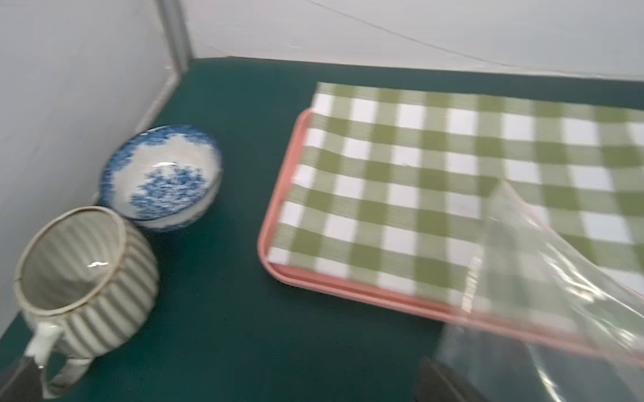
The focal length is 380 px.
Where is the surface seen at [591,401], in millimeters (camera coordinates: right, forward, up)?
(152, 282, -108)

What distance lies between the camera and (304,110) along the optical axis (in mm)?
457

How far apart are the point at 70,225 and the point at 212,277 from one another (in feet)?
0.414

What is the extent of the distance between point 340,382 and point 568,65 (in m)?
0.413

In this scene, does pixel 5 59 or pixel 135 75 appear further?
pixel 135 75

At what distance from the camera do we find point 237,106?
0.469 meters

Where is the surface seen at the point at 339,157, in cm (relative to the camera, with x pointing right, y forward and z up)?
(1.4, 39.9, 4.2)

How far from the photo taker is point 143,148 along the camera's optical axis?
0.360m

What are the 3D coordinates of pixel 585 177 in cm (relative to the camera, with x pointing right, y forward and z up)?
(21.2, 38.4, 2.1)

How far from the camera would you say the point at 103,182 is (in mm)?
325

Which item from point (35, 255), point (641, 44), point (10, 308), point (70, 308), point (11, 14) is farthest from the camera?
point (641, 44)

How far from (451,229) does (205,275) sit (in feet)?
0.674

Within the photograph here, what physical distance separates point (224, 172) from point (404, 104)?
0.657 feet

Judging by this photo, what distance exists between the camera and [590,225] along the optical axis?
0.353m

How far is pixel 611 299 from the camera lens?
312 mm

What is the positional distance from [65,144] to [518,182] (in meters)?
0.450

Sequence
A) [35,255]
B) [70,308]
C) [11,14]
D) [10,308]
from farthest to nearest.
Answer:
[10,308]
[11,14]
[35,255]
[70,308]

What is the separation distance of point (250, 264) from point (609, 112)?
36.1 centimetres

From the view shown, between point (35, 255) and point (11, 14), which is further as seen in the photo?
point (11, 14)

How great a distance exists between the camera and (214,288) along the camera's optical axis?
0.317 m

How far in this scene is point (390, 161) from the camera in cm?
39.6

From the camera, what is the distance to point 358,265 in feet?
1.046

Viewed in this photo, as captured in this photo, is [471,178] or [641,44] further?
[641,44]
